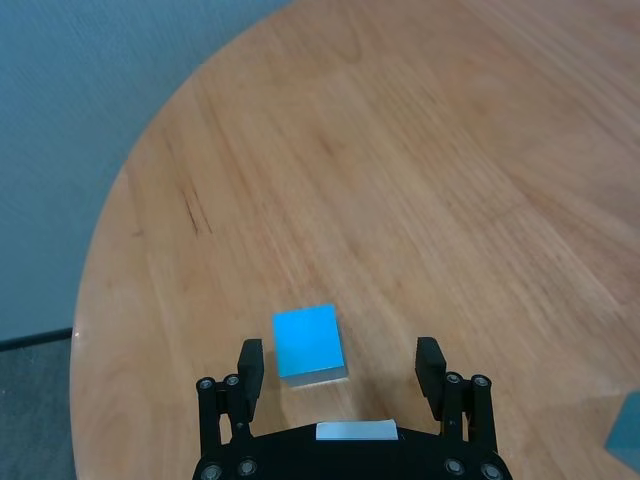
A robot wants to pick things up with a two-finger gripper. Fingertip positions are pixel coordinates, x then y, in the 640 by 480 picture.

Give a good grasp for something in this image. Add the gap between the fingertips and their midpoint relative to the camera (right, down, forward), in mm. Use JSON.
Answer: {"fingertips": [[263, 360], [362, 342]], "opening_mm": 52, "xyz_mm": [-1, 55, 202]}

